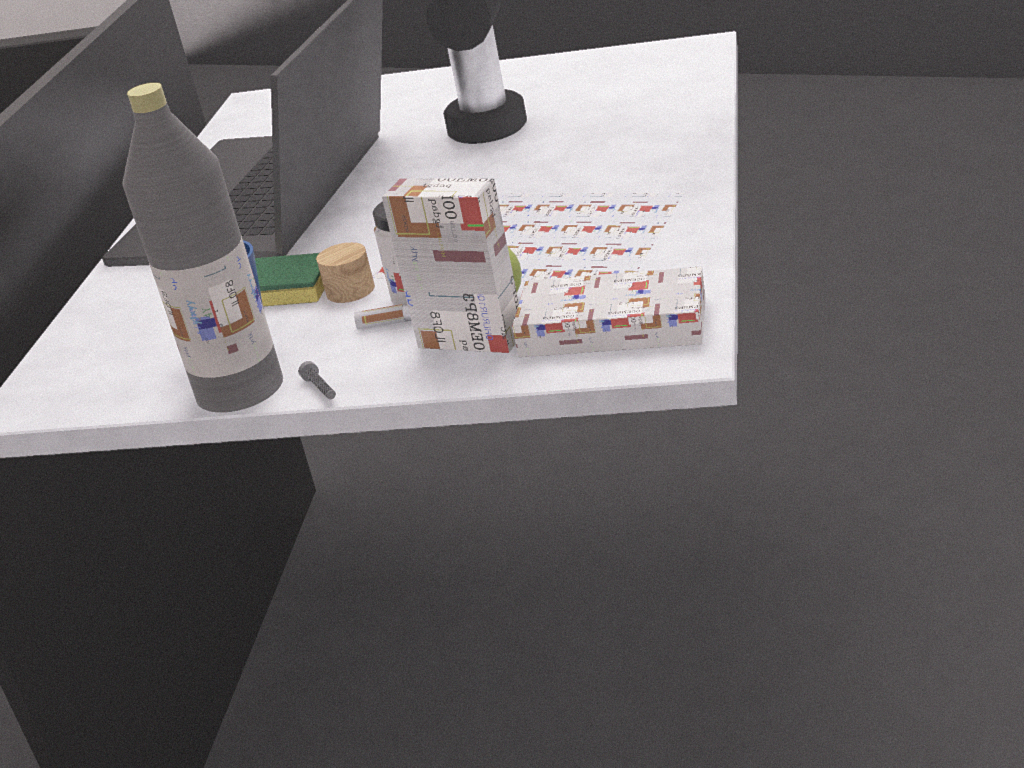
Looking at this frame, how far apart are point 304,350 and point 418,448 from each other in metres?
1.218

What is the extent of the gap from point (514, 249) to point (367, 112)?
0.399 meters

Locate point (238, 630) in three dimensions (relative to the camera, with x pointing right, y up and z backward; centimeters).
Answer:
(-42.0, -37.9, -222.7)

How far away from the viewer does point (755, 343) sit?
2.786 m

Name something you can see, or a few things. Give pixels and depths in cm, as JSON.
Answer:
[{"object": "bolt", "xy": [313, 376], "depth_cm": 139.3}, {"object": "bottle", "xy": [198, 259], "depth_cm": 130.7}]

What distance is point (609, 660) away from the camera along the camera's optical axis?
6.926 feet

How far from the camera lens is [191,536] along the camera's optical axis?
208.7 cm

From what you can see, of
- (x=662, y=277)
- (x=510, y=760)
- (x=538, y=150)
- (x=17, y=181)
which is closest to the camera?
(x=662, y=277)

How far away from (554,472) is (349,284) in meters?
1.066

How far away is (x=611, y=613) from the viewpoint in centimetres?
219.7

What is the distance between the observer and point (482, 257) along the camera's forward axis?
134.2cm

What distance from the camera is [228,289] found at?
4.374 feet

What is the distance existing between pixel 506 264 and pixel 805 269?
174.1 cm

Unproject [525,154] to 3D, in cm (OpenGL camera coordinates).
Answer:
(1.7, 28.6, -180.5)

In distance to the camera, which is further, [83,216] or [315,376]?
[83,216]

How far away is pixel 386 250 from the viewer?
4.811ft

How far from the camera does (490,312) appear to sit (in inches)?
54.09

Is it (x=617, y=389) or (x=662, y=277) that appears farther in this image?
(x=662, y=277)
